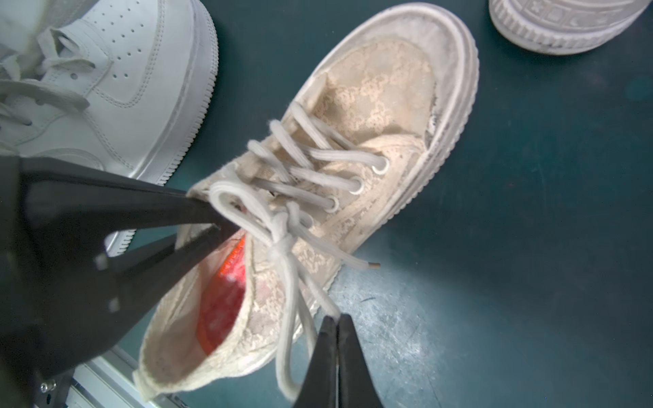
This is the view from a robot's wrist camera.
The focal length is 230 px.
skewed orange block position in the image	No skewed orange block in this image.
range to the red orange-edged insole	127 millimeters.
